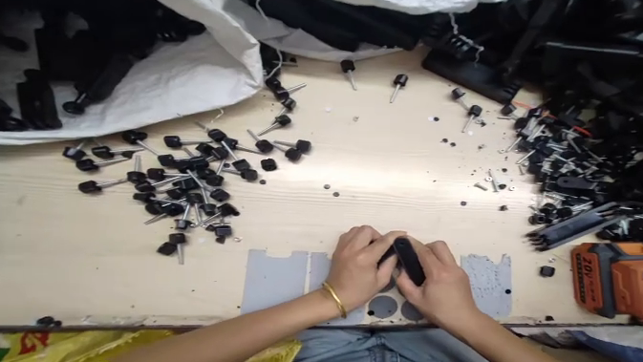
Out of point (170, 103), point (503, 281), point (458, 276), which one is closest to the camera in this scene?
point (458, 276)

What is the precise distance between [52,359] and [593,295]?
0.595 metres

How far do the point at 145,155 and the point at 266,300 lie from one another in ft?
0.834

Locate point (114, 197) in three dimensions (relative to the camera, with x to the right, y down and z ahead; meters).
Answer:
(-0.222, 0.029, 0.388)

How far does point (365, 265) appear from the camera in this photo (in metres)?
0.284

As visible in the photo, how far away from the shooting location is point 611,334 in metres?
0.453

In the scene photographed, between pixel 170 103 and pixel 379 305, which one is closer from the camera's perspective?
pixel 379 305

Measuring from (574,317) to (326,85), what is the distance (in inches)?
19.52

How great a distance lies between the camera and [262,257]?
353 millimetres

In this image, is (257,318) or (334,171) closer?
(257,318)

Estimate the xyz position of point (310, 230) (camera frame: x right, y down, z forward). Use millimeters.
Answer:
(-12, 77, 357)

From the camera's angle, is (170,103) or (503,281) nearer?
(503,281)

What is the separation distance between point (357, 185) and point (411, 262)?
13.9 cm

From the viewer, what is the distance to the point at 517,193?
345 millimetres

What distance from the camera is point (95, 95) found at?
15.61 inches

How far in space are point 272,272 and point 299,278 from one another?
1.26 inches

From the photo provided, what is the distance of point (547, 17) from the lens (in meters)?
0.316

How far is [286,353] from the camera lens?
0.302m

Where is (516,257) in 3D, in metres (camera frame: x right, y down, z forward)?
(0.242, 0.124, 0.320)

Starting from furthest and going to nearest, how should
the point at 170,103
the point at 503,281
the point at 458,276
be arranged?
the point at 170,103 → the point at 503,281 → the point at 458,276

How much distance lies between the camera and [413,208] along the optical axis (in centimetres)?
35.4

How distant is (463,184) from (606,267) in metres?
0.207

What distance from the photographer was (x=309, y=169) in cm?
37.9
